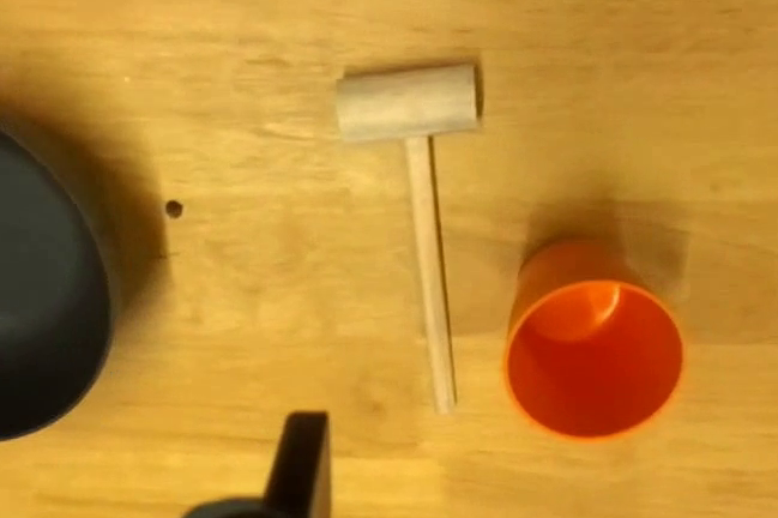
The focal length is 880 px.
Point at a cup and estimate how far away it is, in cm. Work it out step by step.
Location: (597, 349)
Opposite edges: (577, 437), (614, 248)
Size in the image = √((614 - 577)² + (437 - 248)²) = 193 px
Actual size ≈ 9.2 cm
Distance from the camera = focal length · actual size / size in the image = 880 · 9.2 / 193 = 41.9 cm
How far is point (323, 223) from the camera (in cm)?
44.7
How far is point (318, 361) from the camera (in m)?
0.481
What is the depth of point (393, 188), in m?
0.437
